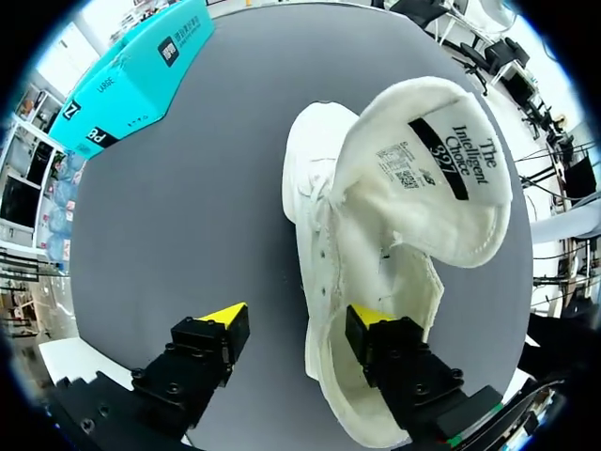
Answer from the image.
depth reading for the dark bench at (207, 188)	20.9 centimetres
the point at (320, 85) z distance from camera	23.1 centimetres
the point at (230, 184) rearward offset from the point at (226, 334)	12.7 centimetres
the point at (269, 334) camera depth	18.1 centimetres
